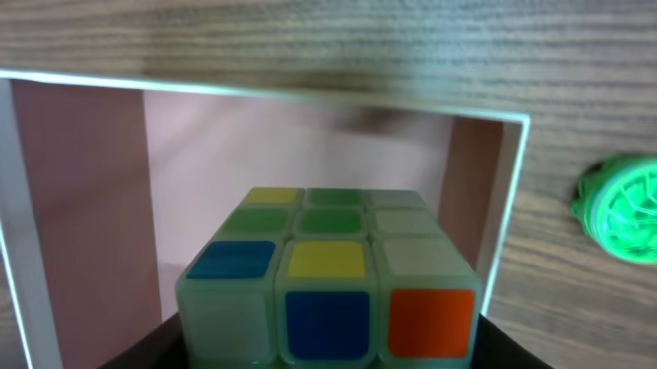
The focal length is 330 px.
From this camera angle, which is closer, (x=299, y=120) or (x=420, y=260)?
(x=420, y=260)

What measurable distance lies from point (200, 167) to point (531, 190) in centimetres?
19.7

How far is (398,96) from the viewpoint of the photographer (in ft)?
0.597

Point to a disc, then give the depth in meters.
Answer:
(621, 201), 0.156 meters

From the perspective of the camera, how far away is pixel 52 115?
0.148m

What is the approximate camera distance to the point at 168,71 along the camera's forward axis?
200 millimetres

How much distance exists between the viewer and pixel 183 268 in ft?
0.776

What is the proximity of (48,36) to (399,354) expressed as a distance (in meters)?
0.267

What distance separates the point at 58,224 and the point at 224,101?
0.105 m

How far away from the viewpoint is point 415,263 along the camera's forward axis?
6.4 cm

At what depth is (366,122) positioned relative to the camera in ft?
0.616

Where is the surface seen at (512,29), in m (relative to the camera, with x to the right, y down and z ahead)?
(0.093, -0.077, 0.164)

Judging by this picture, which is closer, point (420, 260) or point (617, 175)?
point (420, 260)

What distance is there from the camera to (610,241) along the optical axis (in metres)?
0.161

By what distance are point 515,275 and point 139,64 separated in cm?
26.2

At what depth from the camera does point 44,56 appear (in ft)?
0.692

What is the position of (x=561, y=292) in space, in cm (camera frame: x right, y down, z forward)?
(14.1, 6.5, 19.7)
